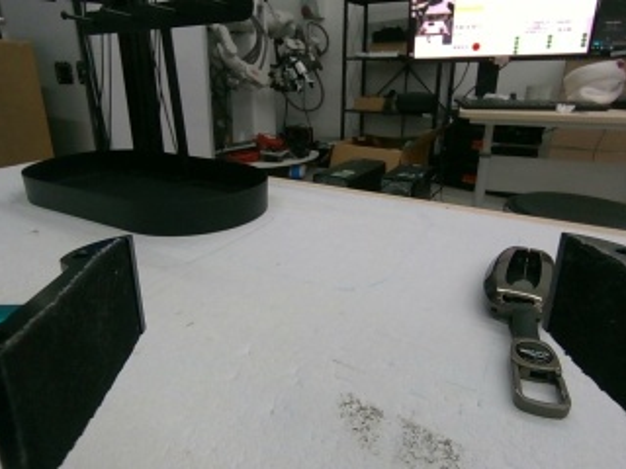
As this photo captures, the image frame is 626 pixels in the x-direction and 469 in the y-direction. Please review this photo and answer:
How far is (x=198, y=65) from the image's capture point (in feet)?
7.408

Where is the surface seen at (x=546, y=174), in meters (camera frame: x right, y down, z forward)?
(0.946, -0.242, 1.752)

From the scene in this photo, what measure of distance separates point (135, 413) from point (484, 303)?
197mm

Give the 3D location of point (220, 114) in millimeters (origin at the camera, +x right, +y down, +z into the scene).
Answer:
(-706, -913, 3200)

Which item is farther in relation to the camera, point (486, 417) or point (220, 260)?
point (220, 260)

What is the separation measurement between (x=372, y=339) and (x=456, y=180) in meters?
2.759

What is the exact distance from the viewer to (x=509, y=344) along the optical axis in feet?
0.718

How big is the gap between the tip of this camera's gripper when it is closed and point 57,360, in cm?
6.8

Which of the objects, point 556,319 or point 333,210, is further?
point 333,210

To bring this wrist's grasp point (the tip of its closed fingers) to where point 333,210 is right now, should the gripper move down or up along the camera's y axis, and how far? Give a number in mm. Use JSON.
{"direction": "up", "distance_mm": 30}

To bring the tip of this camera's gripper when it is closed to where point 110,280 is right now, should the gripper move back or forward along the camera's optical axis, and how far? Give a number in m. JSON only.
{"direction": "back", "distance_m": 0.035}

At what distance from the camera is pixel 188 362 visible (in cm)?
20.3

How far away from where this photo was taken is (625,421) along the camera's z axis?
0.173m

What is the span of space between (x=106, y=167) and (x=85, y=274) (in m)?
0.542

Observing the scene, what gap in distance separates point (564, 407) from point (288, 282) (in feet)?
0.534

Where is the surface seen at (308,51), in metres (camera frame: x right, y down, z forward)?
(-0.039, -1.391, 3.225)

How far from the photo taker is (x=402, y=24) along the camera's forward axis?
10.355ft

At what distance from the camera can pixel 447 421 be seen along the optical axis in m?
0.172

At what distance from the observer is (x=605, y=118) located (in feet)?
3.989

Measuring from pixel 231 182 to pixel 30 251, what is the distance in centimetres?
21.4

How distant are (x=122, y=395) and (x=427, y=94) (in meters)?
3.106

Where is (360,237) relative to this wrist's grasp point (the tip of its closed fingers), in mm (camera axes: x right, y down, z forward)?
(35, -4, 241)

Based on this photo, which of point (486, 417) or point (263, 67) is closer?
point (486, 417)

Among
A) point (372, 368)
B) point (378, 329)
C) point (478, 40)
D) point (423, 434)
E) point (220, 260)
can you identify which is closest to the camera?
point (423, 434)

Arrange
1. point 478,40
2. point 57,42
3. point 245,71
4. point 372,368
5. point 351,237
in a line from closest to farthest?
point 372,368
point 351,237
point 478,40
point 57,42
point 245,71

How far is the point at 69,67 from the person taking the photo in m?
2.154

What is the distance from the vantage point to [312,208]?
0.425m
